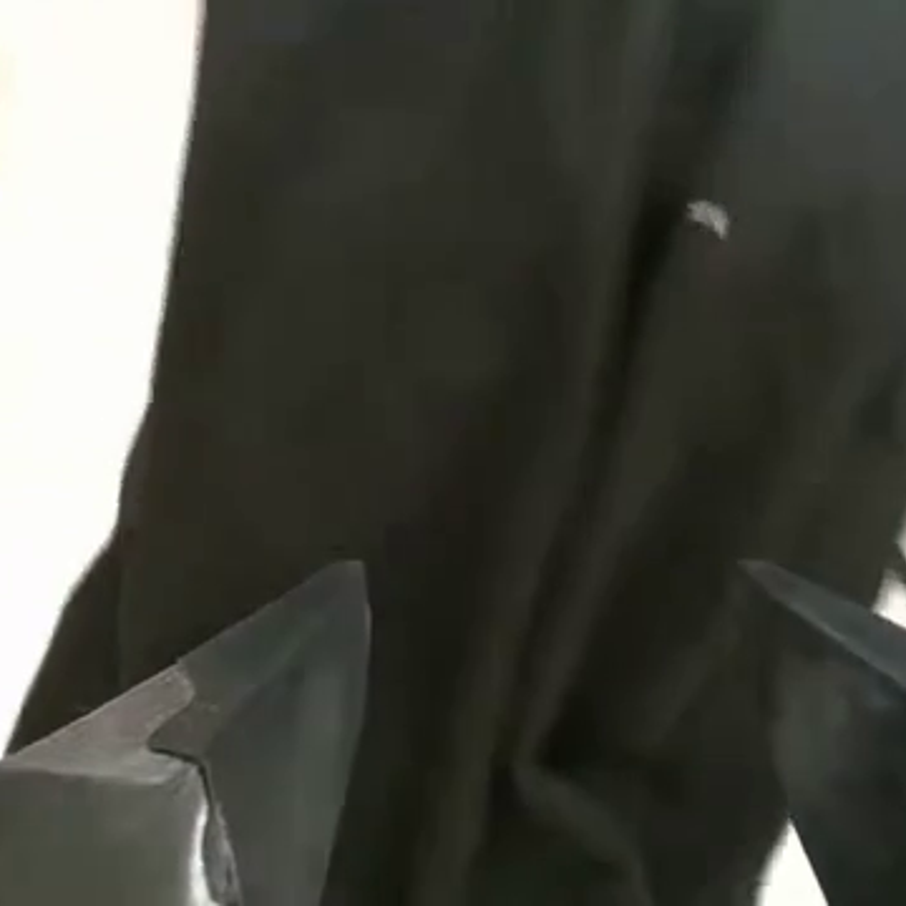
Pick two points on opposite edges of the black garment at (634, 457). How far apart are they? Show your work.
True size ≈ 20.7 cm
Edge pixels: (164, 334), (897, 527)
Size in pixels = √((897 - 164)² + (527 - 334)²) = 758 px
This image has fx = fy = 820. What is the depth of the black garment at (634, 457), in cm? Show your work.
Depth = focal length · true size / size in pixels = 820 · 20.7 / 758 = 22.4 cm
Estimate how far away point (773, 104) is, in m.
0.22
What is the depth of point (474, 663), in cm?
19.9
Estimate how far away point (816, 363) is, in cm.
22.1
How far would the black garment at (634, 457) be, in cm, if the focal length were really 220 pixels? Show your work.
Depth = focal length · true size / size in pixels = 220 · 20.7 / 758 = 6.0 cm
